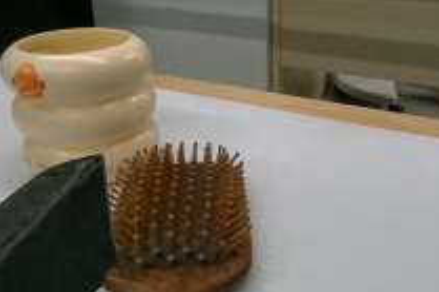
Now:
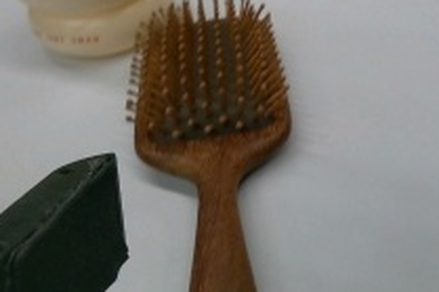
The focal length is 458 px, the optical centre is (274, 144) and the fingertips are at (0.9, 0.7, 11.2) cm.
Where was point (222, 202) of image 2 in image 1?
out of view
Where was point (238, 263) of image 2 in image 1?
out of view
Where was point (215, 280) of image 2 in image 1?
out of view
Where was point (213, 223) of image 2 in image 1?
out of view
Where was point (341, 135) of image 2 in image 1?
[299, 277]
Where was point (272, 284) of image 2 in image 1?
out of view
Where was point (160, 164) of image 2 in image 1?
[120, 290]
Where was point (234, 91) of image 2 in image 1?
[199, 225]
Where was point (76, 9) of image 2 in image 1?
[69, 142]
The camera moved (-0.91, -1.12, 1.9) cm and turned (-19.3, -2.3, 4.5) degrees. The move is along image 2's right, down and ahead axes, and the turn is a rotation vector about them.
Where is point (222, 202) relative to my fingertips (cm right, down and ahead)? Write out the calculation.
In image 1: out of view, so can't triangulate
Depth by eye ≈ 20.0 cm
Right of the camera = (x − centre x) × depth ÷ focal length = (222 − 274) × 20.0 ÷ 458 = -2.3 cm
Down from the camera = (y − centre y) × depth ÷ focal length = (202 − 144) × 20.0 ÷ 458 = 2.5 cm
From the fingertips = (right, down, depth) − fingertips = (-2.3, 2.5, 20.0) − (0.9, 0.7, 11.2) = (-3.2, 1.8, 8.8) cm
Would the fingertips close on that exact spot? no
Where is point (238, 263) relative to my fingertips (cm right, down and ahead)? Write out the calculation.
In image 1: out of view, so can't triangulate
Depth by eye ≈ 17.8 cm
Right of the camera = (x − centre x) × depth ÷ focal length = (238 − 274) × 17.8 ÷ 458 = -1.4 cm
Down from the camera = (y − centre y) × depth ÷ focal length = (263 − 144) × 17.8 ÷ 458 = 4.6 cm
From the fingertips = (right, down, depth) − fingertips = (-1.4, 4.6, 17.8) − (0.9, 0.7, 11.2) = (-2.3, 3.9, 6.6) cm
Would the fingertips close on that exact spot? no
